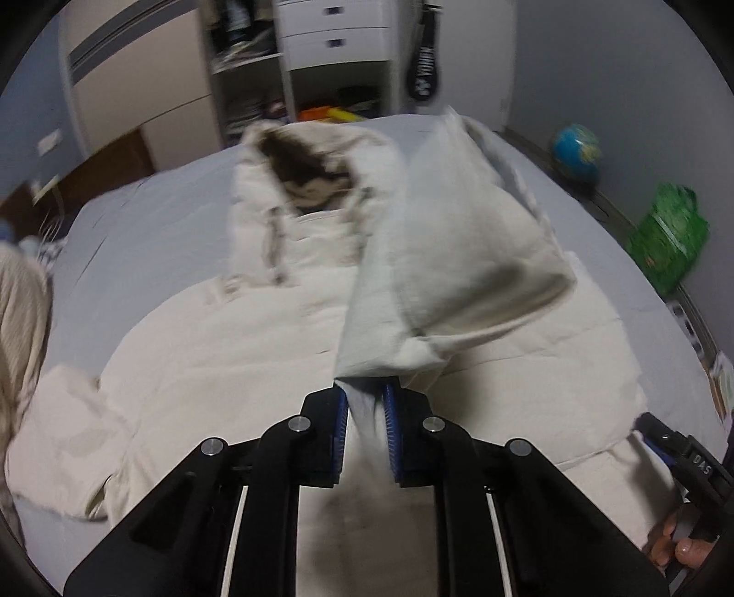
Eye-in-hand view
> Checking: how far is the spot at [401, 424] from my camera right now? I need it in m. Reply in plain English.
It's about 0.078 m away.
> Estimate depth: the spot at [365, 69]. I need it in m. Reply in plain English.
About 1.335 m.
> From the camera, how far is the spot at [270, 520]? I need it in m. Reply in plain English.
Looks like 0.043 m.
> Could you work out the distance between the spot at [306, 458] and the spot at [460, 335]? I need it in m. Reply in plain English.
Around 0.060 m, point to point.
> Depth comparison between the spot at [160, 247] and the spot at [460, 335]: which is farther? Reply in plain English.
The spot at [160, 247], I'd say.
